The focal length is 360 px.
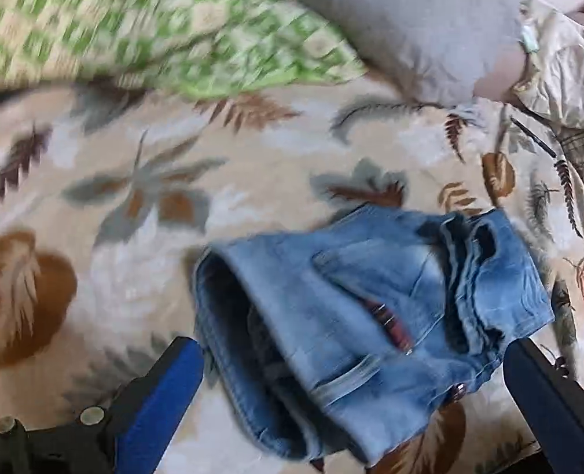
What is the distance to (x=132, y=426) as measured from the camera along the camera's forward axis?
0.069 meters

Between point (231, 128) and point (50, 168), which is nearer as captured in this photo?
point (50, 168)

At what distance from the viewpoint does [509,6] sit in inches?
19.94

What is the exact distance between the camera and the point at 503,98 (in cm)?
73.3

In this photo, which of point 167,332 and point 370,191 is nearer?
point 167,332

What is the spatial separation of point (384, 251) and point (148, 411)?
26.5 centimetres

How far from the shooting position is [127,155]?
349mm

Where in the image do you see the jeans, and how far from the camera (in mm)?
(370, 321), 266 mm

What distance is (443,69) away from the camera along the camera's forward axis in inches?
20.16

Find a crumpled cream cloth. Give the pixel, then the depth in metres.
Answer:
[579, 72], 0.620 metres

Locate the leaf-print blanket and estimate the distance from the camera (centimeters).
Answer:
(63,199), 29.9 centimeters

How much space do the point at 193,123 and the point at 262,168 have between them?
102 millimetres

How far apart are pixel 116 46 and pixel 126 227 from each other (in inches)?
8.98

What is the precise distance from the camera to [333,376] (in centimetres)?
21.4

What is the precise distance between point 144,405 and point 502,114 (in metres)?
0.872

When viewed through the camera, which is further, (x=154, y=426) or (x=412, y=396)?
(x=412, y=396)

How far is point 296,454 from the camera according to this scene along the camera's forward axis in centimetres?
24.1

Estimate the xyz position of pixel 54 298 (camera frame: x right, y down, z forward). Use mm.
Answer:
(-201, 50, 245)

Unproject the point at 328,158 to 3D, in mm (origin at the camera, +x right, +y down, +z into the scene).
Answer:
(45, -100, 442)

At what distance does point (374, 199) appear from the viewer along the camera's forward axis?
42.8 cm
